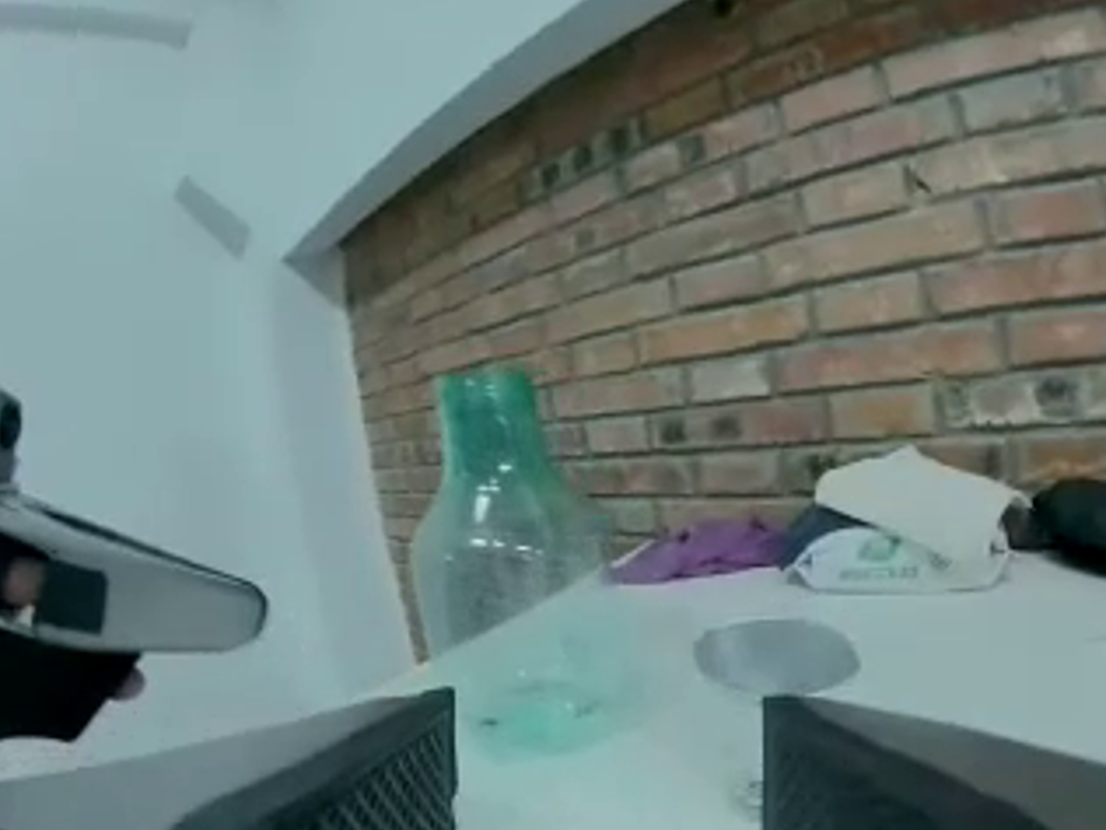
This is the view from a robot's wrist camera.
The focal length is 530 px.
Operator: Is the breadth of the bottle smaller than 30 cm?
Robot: Yep.
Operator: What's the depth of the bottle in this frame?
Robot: About 29.5 cm.
